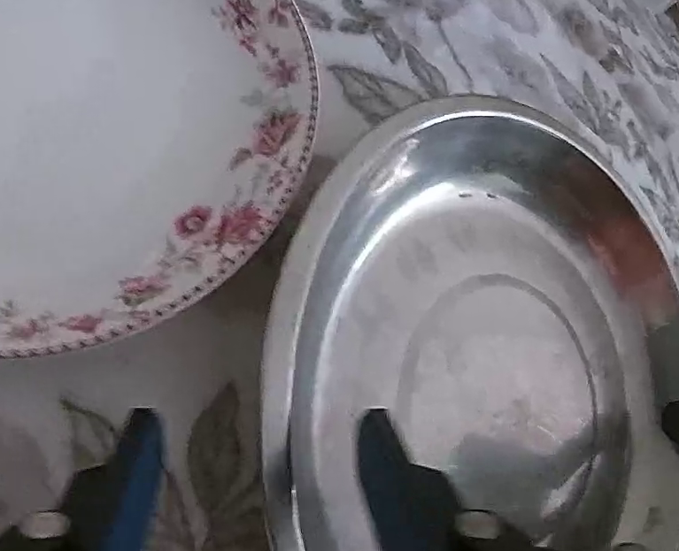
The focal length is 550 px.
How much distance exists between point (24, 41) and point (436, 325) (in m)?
0.17

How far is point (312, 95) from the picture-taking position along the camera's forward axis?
0.16 meters

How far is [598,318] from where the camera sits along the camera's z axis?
24.2 cm

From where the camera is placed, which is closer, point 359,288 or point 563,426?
point 359,288

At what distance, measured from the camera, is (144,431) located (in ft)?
0.32

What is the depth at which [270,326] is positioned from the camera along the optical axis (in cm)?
12.7

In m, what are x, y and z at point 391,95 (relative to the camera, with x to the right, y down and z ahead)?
(0.023, -0.073, 0.214)

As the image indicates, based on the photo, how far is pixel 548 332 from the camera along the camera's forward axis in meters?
0.22

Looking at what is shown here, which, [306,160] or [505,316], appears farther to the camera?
[505,316]

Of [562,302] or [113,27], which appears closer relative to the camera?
[113,27]

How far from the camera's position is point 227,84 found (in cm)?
17.2

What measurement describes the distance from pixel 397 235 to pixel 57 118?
122 millimetres

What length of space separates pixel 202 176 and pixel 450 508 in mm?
119

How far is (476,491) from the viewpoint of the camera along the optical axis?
18.4 centimetres

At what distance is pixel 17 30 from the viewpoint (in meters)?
0.14

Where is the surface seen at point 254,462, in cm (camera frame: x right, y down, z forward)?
(-2.4, 5.4, 15.0)

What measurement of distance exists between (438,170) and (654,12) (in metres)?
0.45

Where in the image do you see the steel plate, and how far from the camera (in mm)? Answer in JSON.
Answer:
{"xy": [487, 330], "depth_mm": 205}
